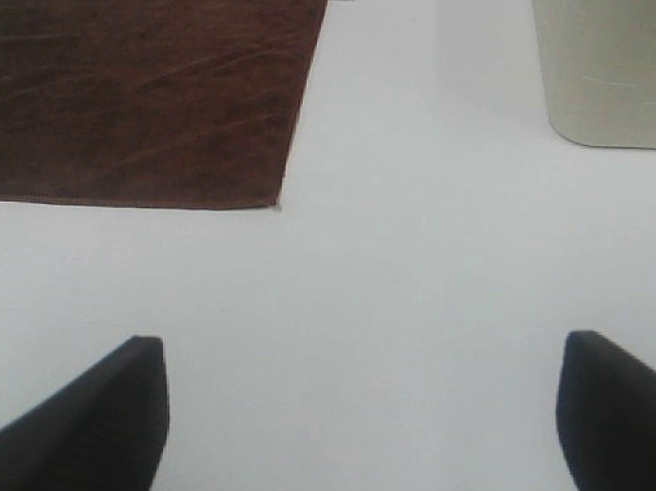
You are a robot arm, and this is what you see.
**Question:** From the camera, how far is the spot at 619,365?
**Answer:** 4.0 inches

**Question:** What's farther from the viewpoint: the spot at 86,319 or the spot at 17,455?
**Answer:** the spot at 86,319

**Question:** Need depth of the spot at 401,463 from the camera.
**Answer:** 13.8 inches

